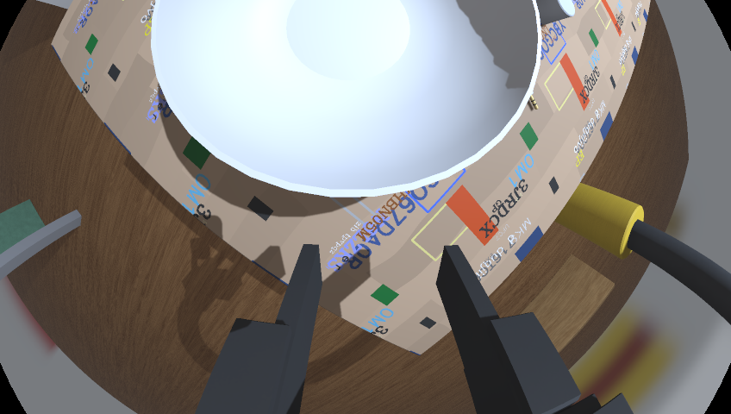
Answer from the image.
Prompt: How much further from the camera does the point at <196, 224> appear to be than the cylinder at <554, 10> (m)?
Response: Depth difference is 0.783 m.

Prompt: Which of the point at <386, 47> or the point at <378, 410> is the shorter distance from the camera?
Response: The closer one is the point at <386, 47>.

Prompt: Which lies at a shorter distance from the camera: the bowl at <346, 85> or the point at <427, 203>?
Response: That's the bowl at <346, 85>.

Prompt: depth from camera for the point at <357, 393>
(in m)
Response: The camera is 1.400 m from the point at <357, 393>.

Prompt: Which has more distance from the camera: the point at <333, 140> or the point at <482, 143>?
Response: The more distant is the point at <333, 140>.

Prompt: Now find how far the bowl at <346, 85> is from the cylinder at <554, 10>. (in m)
Response: Straight line: 0.179 m.

Prompt: Tell me the distance between the point at <378, 410> and the point at <427, 203>. (in m)
Response: Straight line: 2.147 m.

Prompt: How far would I have to move to get from the point at <333, 140> to the point at <386, 47> in a straight line (m)?
Response: Just about 0.069 m.

